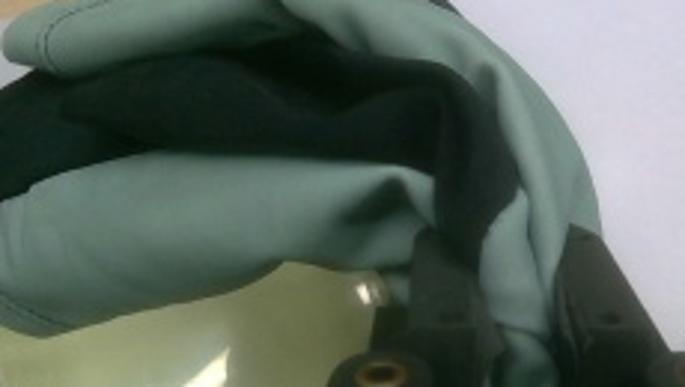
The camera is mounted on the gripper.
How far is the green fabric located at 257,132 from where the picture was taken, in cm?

About 11.2 centimetres from the camera.

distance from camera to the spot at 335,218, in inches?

Approximately 4.2 inches.

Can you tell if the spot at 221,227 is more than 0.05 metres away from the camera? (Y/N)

Y.

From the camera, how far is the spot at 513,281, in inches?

It's 3.5 inches away.

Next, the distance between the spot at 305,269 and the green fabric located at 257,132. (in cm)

Roughly 23.8 centimetres.

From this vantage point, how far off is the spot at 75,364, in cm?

Estimated at 32.2 centimetres.

